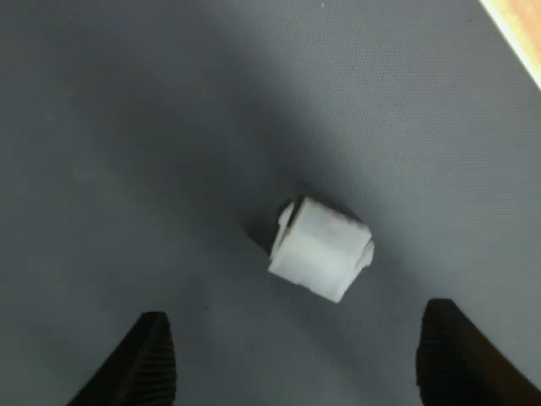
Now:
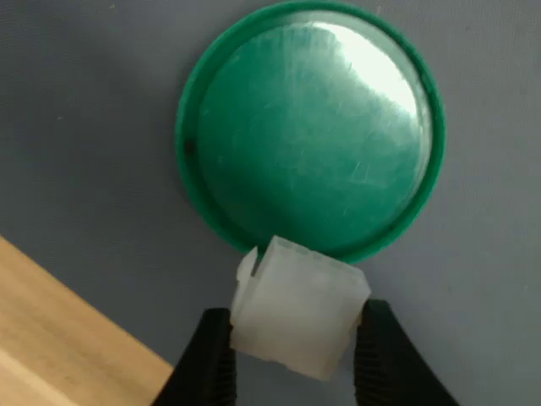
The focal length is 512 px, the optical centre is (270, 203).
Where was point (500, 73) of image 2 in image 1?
out of view
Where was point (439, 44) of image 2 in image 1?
out of view
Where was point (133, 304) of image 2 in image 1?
out of view
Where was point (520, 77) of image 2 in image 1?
out of view
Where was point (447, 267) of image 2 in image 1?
out of view
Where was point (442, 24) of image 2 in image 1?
out of view
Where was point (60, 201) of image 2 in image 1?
out of view
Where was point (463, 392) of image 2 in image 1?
out of view
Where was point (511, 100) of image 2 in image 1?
out of view
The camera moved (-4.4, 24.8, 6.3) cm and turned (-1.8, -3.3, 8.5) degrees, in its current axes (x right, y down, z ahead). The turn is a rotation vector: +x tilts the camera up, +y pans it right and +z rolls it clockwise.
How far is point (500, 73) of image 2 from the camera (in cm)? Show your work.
Same point in image 1: out of view, so can't triangulate
Depth by eye ≈ 16.7 cm
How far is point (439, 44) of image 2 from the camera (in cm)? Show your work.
Same point in image 1: out of view, so can't triangulate
Depth by eye ≈ 16.6 cm
